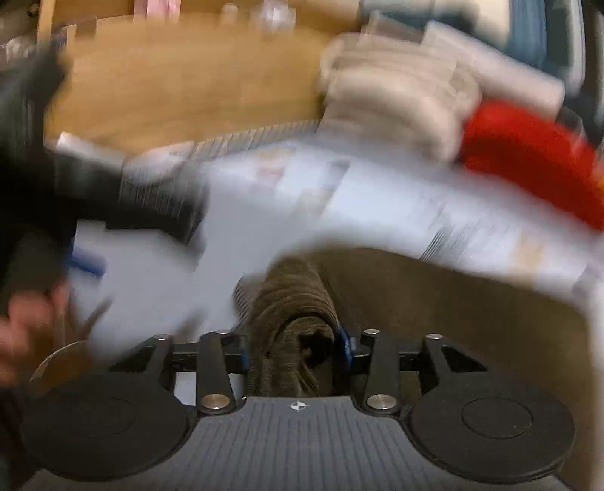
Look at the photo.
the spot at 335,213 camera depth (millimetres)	490
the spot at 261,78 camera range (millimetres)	820
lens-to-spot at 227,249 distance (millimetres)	376
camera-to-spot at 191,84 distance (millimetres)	654
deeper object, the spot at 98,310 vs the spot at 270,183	spot at 270,183
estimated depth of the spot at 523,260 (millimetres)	390
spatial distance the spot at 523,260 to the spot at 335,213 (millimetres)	363
